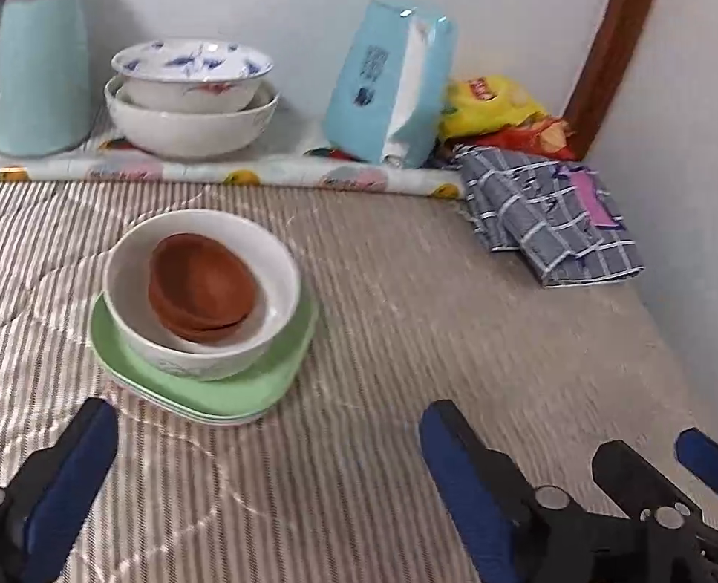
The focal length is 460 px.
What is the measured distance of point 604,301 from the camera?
0.53 m

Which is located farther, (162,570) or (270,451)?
(270,451)

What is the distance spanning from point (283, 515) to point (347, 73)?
0.47 meters

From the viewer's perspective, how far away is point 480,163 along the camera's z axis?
1.676ft

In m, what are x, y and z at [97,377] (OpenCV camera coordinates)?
(-0.176, 0.061, 0.271)

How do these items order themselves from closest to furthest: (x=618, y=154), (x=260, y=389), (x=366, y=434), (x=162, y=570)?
(x=162, y=570)
(x=260, y=389)
(x=366, y=434)
(x=618, y=154)

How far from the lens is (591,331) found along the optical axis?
0.47m

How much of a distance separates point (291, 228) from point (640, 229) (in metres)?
0.61

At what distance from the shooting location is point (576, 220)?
1.820 feet

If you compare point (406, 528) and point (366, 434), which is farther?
point (366, 434)

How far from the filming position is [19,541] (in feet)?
0.18

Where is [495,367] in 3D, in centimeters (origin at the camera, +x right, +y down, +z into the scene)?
(12.3, 6.7, 39.1)

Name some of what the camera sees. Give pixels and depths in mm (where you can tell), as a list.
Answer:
- fruit-printed plastic sheet [203, 173]: 431 mm
- striped quilted cover [203, 548]: 223 mm
- blue checked cloth [552, 221]
- yellow snack bag [493, 106]: 596 mm

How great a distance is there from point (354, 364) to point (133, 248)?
7.23 inches

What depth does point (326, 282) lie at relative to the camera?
0.40m

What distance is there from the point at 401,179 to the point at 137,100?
30.1 centimetres

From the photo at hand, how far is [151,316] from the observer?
0.26m

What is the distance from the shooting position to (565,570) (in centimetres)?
6.3
